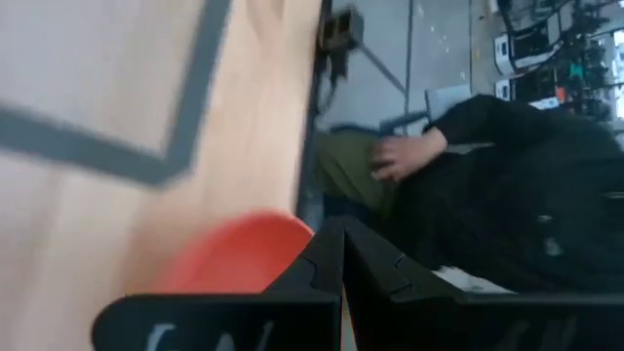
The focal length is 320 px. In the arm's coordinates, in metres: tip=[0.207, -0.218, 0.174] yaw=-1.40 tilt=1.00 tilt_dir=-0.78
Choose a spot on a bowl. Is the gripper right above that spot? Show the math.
Bowl: at (235, 257)
Going straight down, the gripper lands at: (127, 233)
Error right in the image ≈ 0.087 m
Error up in the image ≈ -0.022 m
Image right, in the arm's axes = (cos(yaw), sin(yaw)) = (cos(-1.40), sin(-1.40)) = (0.170, -0.985)
Image up, in the arm's axes = (-sin(yaw), cos(yaw)) = (0.985, 0.170)
Move = error right * image right + error up * image up = 0.087 * (0.170, -0.985) + (-0.022) * (0.985, 0.170) = (-0.007, -0.089) m
Goal = tip + move = (0.207, -0.218) + (-0.007, -0.089) = (0.200, -0.307) m
Length of the move = sqrt((-0.007)^2 + (-0.089)^2) = 0.089 m
Lined up (within 0.02 m)? 0.089 >= 0.02, so no
